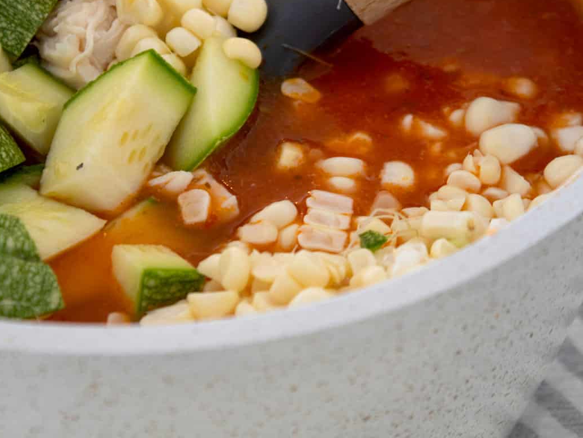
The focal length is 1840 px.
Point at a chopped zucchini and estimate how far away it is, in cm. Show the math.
Position in the image: (116, 133)
Edge pixels: (60, 200), (168, 66)
Size in pixels = √((168 - 60)² + (200 - 66)²) = 172 px
Actual size ≈ 3.6 cm
Depth = focal length · actual size / size in pixels = 1840 · 3.6 / 172 = 38.5 cm
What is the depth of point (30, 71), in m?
0.405
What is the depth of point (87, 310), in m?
0.368
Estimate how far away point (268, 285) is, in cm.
36.2
